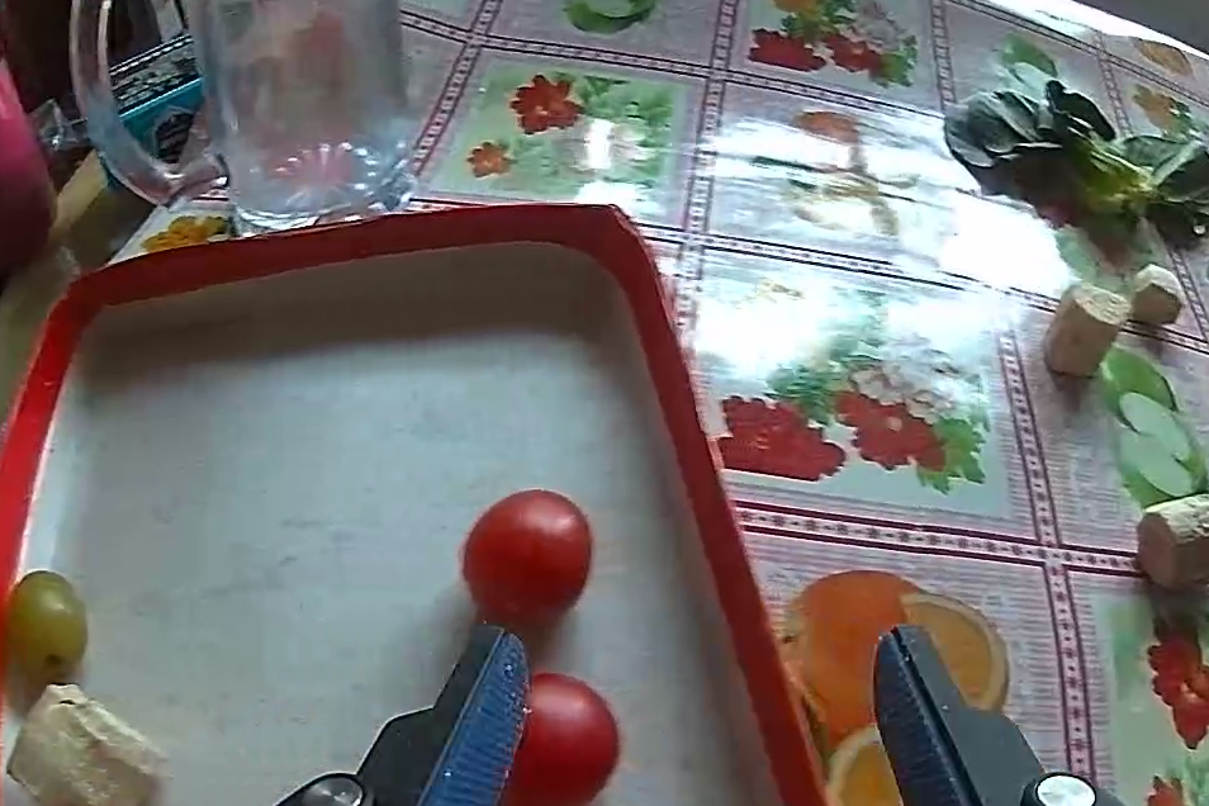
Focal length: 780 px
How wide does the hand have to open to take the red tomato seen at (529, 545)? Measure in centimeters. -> about 3.2 cm
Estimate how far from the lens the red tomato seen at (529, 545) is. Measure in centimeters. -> about 17.7 cm
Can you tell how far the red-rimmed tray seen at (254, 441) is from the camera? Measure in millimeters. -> about 211 mm
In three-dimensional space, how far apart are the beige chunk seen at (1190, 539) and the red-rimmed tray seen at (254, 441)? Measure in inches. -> about 11.5 in
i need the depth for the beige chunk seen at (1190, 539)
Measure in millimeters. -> about 211 mm
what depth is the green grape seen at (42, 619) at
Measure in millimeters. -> about 146 mm
